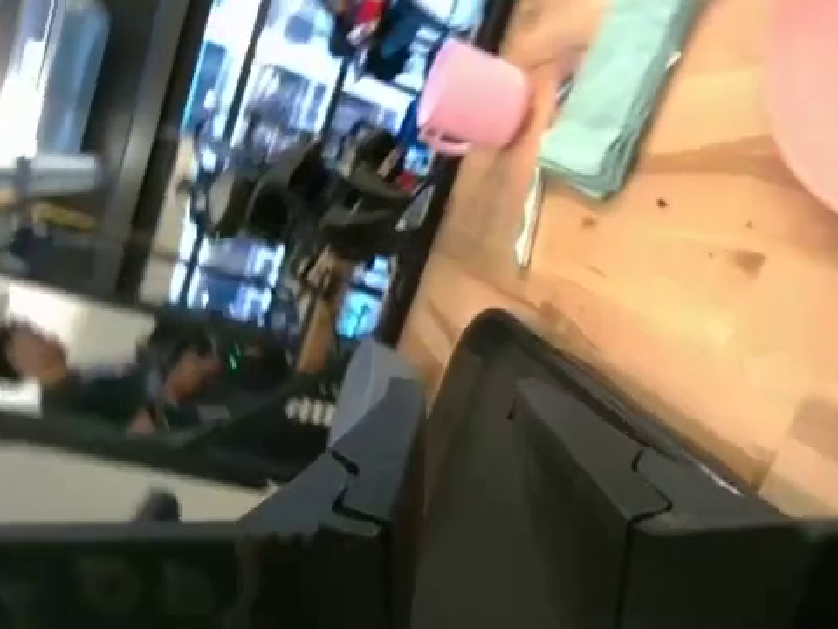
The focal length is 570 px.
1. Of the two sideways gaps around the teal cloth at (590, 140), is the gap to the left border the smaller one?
no
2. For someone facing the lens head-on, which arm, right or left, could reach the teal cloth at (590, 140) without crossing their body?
left
